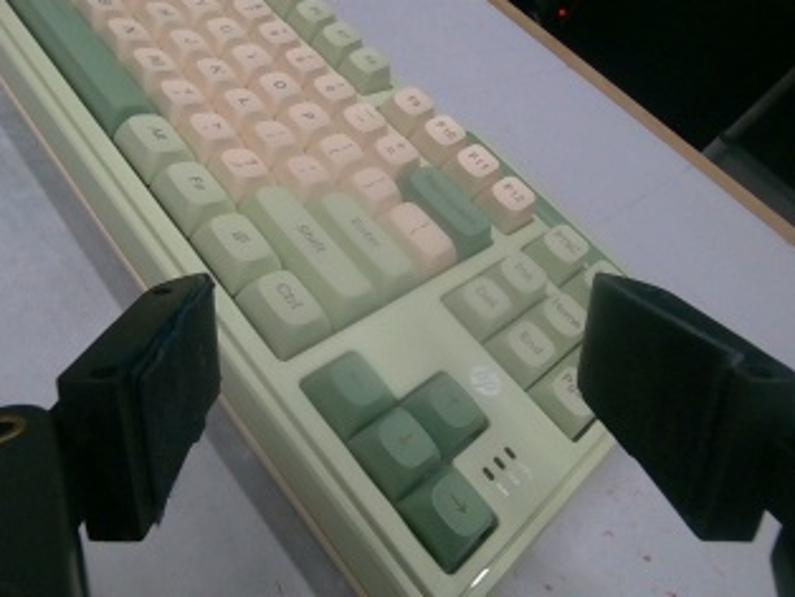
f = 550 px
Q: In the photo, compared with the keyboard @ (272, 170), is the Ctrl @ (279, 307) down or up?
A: down
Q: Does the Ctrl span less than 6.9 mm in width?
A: no
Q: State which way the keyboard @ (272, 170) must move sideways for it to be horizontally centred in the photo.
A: right
